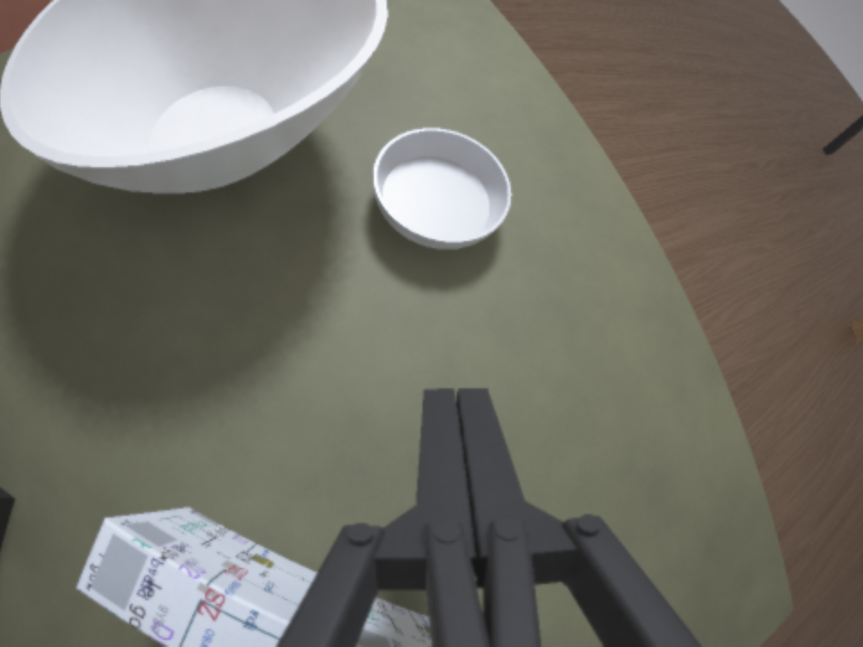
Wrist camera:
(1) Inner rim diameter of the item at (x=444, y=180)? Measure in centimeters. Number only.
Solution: 5.8
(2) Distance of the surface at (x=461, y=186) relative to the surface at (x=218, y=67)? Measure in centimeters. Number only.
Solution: 14.2
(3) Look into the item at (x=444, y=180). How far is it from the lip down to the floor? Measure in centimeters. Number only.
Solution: 1.4
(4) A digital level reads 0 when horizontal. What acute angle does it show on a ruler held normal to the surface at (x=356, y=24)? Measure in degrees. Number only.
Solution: 23
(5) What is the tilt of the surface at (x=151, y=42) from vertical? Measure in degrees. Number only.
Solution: 34
